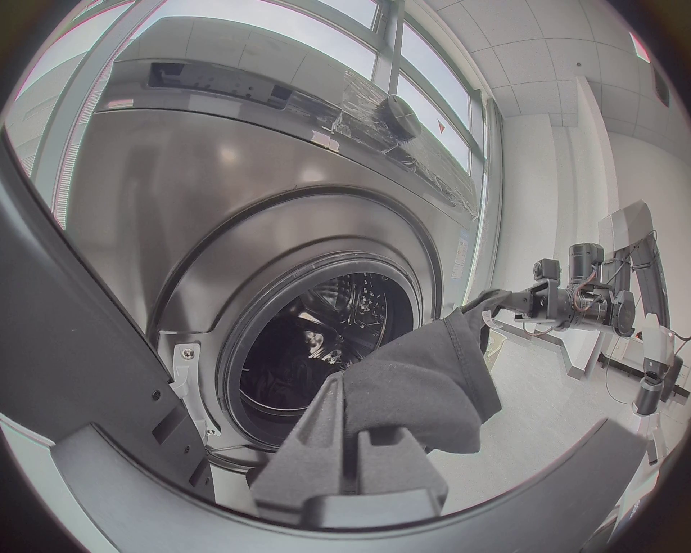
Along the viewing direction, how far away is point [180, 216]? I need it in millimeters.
103 mm
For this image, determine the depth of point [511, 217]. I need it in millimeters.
1625 mm
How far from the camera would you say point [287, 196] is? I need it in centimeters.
14.7 cm
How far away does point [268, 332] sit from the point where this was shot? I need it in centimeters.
47.9 cm
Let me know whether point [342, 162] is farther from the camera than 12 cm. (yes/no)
yes
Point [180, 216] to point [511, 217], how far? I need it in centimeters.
259.5 cm
